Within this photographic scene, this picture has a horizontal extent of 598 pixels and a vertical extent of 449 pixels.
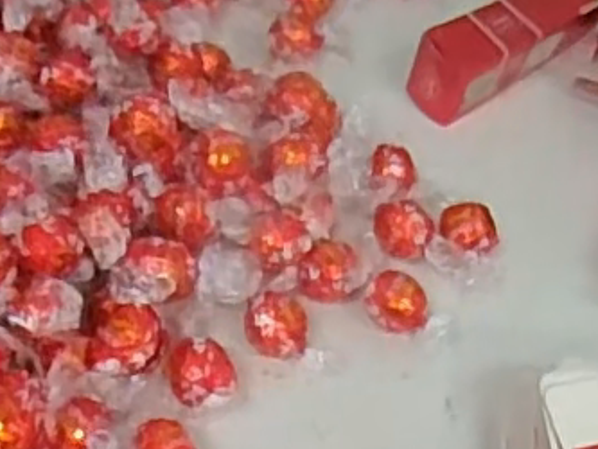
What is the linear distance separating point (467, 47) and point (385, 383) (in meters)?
0.192

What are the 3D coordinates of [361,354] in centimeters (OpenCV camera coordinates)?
(3.0, 6.1, 47.3)

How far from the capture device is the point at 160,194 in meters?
0.474

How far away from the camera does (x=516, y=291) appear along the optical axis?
1.627 ft

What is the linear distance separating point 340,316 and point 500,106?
0.170 metres

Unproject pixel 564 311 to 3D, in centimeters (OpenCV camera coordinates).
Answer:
(13.1, 4.3, 48.7)

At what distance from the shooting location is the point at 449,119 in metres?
0.565

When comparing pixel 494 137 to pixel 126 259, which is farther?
pixel 494 137

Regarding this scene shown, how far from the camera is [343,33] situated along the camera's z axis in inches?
24.17

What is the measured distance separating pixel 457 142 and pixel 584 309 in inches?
4.87

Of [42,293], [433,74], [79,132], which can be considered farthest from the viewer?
[433,74]

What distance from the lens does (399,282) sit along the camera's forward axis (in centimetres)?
46.6

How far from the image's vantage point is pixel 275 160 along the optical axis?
0.501m

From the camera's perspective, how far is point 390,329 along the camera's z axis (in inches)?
18.35

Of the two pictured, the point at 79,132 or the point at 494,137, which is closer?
the point at 79,132

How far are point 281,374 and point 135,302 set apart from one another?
0.247ft

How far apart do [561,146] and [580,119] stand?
2.5cm

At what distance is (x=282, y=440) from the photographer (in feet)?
1.463

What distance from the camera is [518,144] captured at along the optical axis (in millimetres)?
558

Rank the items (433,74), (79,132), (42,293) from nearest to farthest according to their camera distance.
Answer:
1. (42,293)
2. (79,132)
3. (433,74)

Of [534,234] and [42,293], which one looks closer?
[42,293]

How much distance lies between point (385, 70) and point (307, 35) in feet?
0.159

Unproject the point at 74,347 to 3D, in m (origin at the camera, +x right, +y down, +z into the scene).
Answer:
(-0.096, 0.054, 0.446)
